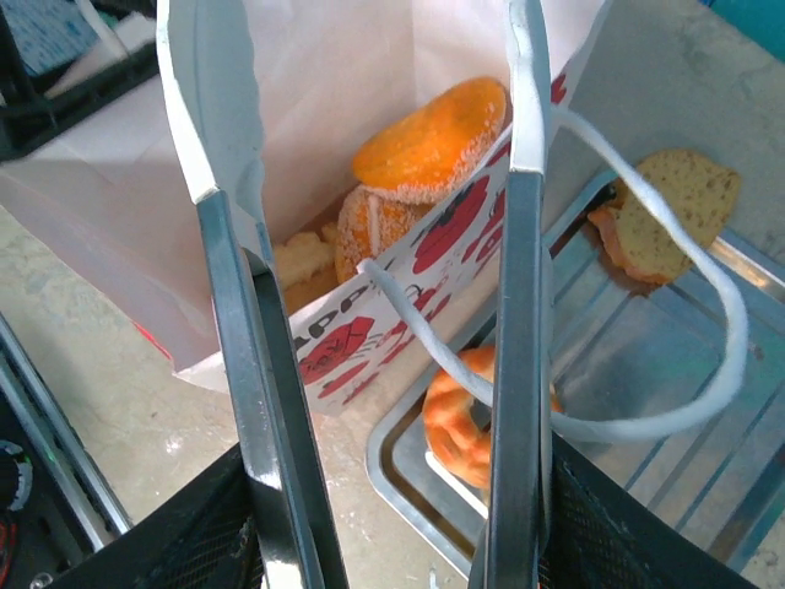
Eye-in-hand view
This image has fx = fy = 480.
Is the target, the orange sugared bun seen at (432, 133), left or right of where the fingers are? right
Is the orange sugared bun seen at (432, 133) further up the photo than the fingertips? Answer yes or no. yes
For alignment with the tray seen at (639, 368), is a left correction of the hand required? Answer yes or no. no
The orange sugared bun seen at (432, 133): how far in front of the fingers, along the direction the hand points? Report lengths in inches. 8.3 inches
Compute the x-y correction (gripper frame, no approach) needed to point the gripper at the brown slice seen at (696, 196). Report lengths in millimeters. 239 millimeters right, 37 millimeters down
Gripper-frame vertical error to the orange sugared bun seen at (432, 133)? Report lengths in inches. 1.1 inches up
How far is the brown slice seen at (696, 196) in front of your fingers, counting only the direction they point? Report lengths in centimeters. 31.0 centimeters
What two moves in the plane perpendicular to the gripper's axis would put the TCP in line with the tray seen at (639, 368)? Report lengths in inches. 7.7 inches right, 6.4 inches down
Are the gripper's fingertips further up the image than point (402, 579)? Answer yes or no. yes
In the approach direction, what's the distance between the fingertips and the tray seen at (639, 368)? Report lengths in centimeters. 24.7 centimeters
